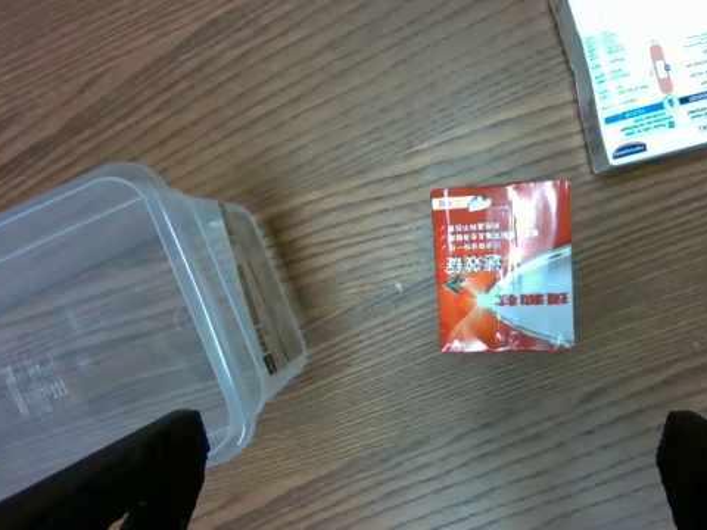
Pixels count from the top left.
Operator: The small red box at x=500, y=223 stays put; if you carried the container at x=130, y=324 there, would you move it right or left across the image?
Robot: right
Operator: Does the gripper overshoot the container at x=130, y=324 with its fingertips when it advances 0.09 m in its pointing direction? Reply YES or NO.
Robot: NO.
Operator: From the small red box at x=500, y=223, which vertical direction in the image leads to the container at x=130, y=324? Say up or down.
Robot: down
